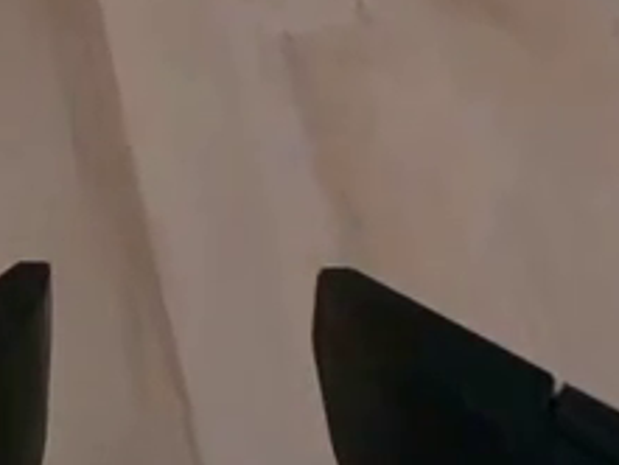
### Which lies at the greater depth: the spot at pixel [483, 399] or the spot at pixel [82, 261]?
spot at pixel [82, 261]

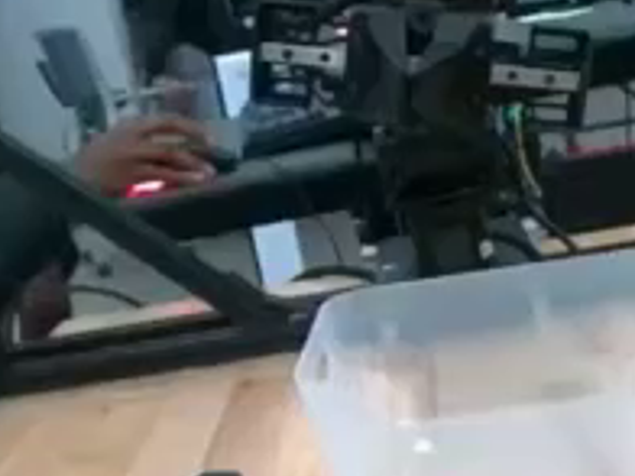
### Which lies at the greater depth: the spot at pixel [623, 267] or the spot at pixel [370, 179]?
spot at pixel [370, 179]

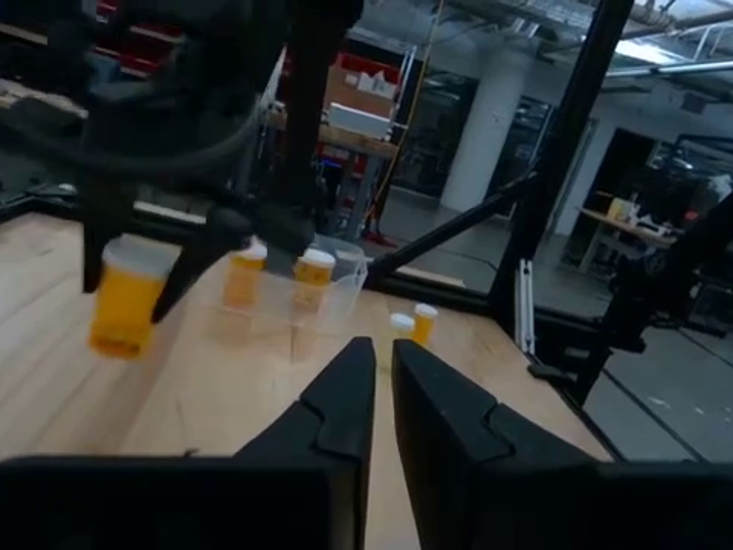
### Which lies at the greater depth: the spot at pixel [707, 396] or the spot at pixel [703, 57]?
spot at pixel [703, 57]

